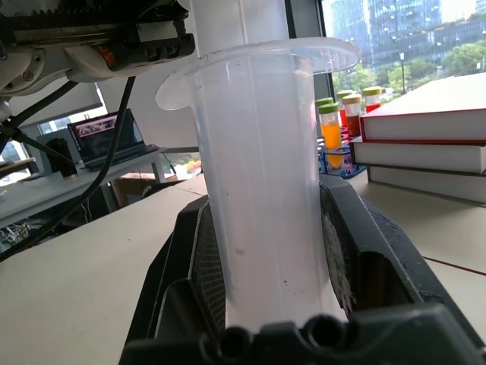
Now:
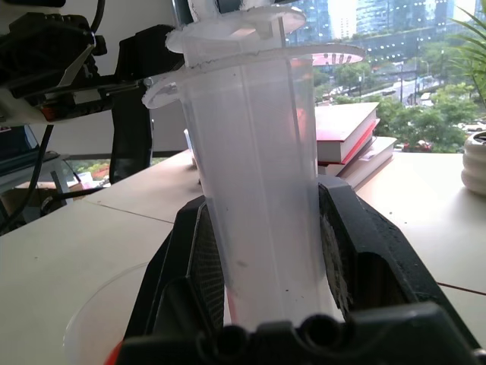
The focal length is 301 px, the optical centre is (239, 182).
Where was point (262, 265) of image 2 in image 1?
moved
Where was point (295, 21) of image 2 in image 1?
moved
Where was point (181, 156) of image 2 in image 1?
hidden
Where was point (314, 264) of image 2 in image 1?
moved
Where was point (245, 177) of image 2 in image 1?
moved
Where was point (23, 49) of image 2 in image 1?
out of view
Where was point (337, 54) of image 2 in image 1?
on the gripper
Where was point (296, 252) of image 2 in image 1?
moved
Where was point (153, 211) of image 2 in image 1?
hidden
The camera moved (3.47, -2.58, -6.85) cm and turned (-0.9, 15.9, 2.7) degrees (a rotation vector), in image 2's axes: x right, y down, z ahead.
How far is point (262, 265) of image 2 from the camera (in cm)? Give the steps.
Same point in image 1: it moved, so can't triangulate
Depth ≈ 8.9 cm
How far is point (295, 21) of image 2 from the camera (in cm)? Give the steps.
Same point in image 1: it moved, so can't triangulate
Depth ≈ 7.8 cm
